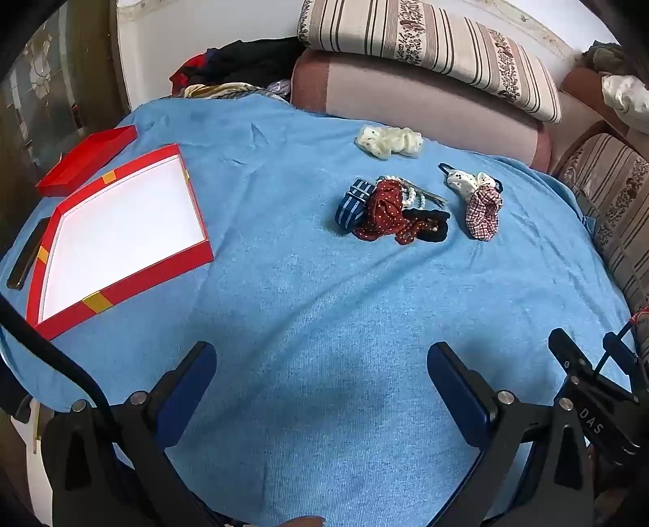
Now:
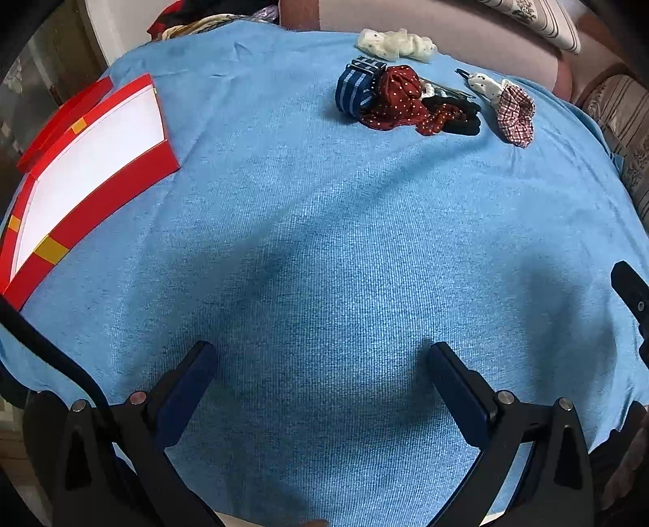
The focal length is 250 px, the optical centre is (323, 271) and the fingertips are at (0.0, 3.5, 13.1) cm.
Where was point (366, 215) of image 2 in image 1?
[350, 316]
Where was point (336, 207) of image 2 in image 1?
[330, 312]
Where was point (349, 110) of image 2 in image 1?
[345, 227]
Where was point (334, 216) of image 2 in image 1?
[329, 318]
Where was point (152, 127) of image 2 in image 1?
[187, 214]
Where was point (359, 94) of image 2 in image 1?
[353, 217]
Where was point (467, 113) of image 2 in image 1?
[439, 220]
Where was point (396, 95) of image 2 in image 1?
[381, 217]
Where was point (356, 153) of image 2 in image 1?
[346, 264]
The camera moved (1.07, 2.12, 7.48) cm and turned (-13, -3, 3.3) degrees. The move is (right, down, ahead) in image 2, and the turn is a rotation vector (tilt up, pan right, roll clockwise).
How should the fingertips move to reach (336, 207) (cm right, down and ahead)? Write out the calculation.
In image 1: (330, 312)
Lens distortion: small
Without the rotation = (330, 312) rotated by (13, 3, -3.3) degrees = (344, 254)
Disparity in y = 254 - 207 = 47 px
Pixels from centre = 254 - 271 = -17 px
Depth = (focal length * move down - pixels from centre * move ahead) / disparity = (250 * 2.12 - (-17) * 7.48) / 47 = (530 - (-127.16)) / 47 = 657.16 / 47 = 14.0 cm
Right of the camera = (x - centre x) * depth / focal length = (336 - 323) * 14.0 / 250 = 0.7 cm
Down from the camera = (y - centre y) * depth / focal length = (207 - 271) * 14.0 / 250 = -3.6 cm
From the fingertips = (right, down, depth) - fingertips = (0.7, -3.6, 14.0) - (0.0, 3.5, 13.1) = (0.7, -7.1, 0.9) cm
Between the fingers? no
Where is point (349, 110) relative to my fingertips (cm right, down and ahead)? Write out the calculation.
In image 1: (345, 227)
Lens distortion: too large to triangulate
Depth: about 16.6 cm
Right of the camera: about 2.1 cm
Down from the camera: about -12.6 cm
From the fingertips = (right, down, depth) - fingertips = (2.1, -12.6, 16.6) - (0.0, 3.5, 13.1) = (2.1, -16.1, 3.5) cm
Between the fingers? no
